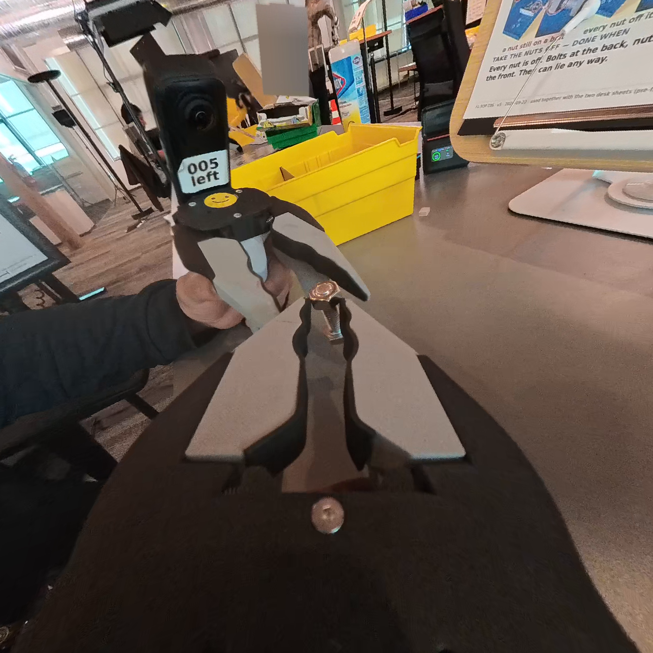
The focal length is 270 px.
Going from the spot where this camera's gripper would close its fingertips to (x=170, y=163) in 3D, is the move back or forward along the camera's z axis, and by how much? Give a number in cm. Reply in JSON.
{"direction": "forward", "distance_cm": 4.3}

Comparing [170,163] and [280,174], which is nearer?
[170,163]

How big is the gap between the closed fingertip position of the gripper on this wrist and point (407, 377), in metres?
0.078

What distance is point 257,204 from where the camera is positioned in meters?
0.218

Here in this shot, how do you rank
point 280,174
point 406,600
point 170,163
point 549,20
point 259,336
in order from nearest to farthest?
point 406,600 < point 259,336 < point 170,163 < point 549,20 < point 280,174

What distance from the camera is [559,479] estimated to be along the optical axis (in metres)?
0.138

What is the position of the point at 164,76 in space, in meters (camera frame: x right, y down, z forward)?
(-0.091, -0.140, 0.154)

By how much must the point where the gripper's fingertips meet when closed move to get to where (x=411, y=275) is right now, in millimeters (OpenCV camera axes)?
(91, -40, 137)

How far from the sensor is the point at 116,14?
1.118 metres

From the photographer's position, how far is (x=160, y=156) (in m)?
1.586

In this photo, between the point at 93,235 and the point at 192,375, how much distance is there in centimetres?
593.0

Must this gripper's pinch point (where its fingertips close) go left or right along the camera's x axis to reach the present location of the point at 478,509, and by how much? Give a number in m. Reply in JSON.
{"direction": "right", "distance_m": 0.031}

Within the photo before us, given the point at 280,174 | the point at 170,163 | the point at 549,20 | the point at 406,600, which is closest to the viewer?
the point at 406,600

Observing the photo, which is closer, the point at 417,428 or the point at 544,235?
the point at 417,428

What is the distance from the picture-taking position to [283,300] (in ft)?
0.858

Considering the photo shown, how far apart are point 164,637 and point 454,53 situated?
2695 millimetres

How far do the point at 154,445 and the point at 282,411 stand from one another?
1.22 inches

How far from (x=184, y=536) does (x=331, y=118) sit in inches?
110.76

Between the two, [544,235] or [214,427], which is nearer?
[214,427]

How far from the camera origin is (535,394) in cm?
17.0

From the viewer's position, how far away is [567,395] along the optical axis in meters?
0.165

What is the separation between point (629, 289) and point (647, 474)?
14.6 centimetres

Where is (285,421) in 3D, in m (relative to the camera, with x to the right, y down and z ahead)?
(-0.011, 0.025, 0.071)

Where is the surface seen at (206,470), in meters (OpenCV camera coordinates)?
(-0.027, 0.032, 0.061)

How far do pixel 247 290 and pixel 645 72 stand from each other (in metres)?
0.301

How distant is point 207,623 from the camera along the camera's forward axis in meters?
0.038

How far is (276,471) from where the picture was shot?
0.240 feet
